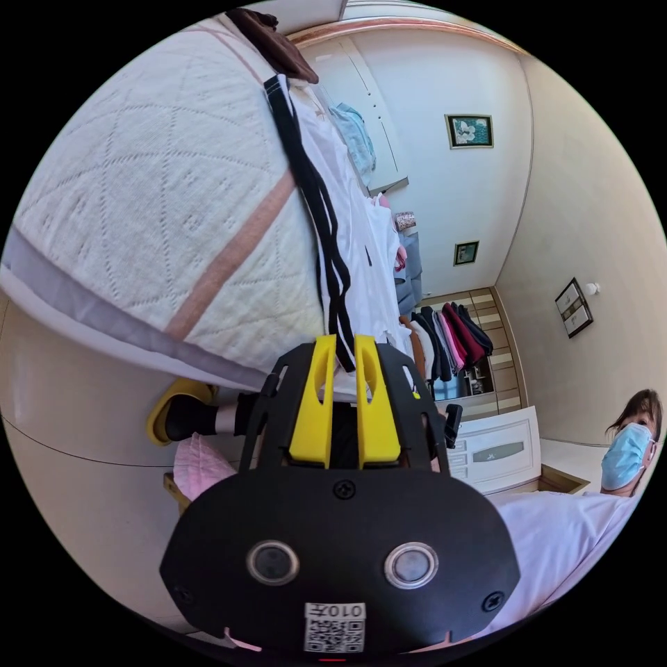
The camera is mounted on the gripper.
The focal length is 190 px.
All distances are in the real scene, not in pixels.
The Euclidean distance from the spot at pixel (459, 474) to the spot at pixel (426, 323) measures 231.9 cm.
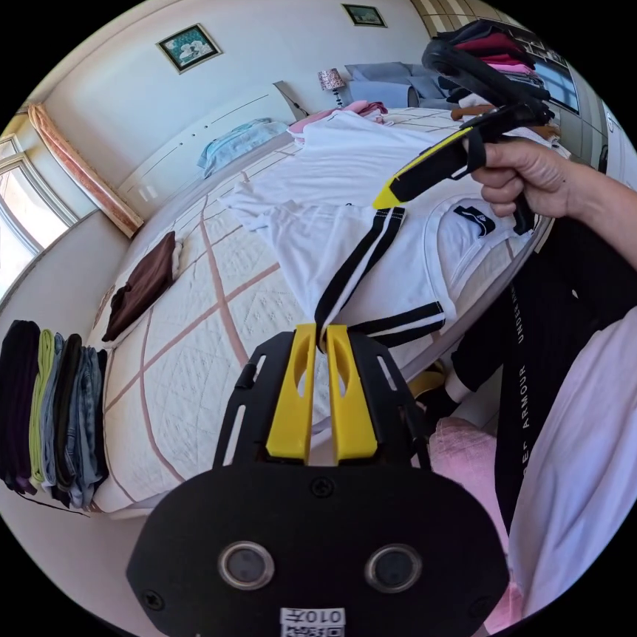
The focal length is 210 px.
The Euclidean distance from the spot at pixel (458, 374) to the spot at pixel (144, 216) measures 295.3 cm.
